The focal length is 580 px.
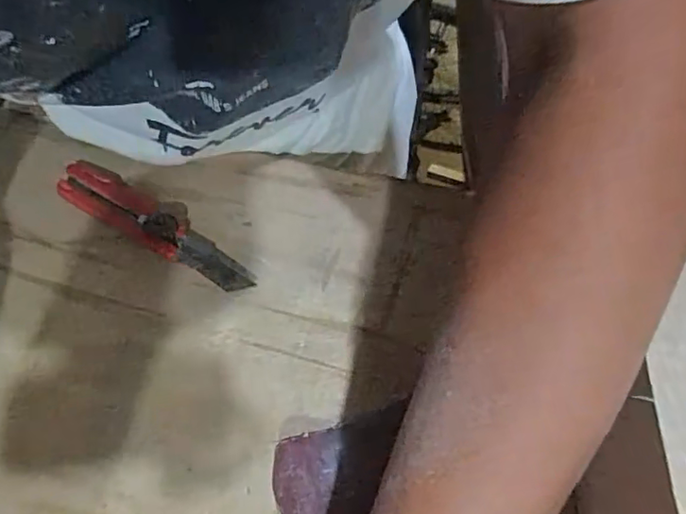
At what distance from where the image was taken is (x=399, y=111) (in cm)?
57.2

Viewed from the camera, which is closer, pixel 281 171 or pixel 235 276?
pixel 235 276

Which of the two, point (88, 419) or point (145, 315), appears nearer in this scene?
point (88, 419)

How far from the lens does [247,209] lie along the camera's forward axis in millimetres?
417

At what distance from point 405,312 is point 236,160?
194 mm

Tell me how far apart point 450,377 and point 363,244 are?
0.699 ft

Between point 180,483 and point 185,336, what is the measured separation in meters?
0.087

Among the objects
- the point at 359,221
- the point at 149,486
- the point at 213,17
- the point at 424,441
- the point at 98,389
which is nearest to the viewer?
the point at 424,441

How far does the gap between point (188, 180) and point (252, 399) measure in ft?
0.633

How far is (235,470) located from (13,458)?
11.6cm

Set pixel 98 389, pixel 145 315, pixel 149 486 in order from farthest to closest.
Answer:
pixel 145 315, pixel 98 389, pixel 149 486

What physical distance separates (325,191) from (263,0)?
189 millimetres

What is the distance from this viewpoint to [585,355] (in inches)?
6.96

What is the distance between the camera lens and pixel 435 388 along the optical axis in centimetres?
19.3

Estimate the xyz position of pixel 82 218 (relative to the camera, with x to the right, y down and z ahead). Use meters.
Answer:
(-0.186, -0.027, 0.412)

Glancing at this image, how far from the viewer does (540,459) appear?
0.589 ft

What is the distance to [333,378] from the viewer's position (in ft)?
1.071

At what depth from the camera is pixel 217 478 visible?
0.958 feet

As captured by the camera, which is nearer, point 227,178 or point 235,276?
point 235,276

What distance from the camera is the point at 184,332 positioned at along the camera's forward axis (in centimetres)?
34.9

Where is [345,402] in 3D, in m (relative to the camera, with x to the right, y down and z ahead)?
(0.001, 0.080, 0.316)

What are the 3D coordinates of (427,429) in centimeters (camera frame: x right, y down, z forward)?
(2.8, 5.7, 19.2)

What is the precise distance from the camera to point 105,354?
1.110 feet
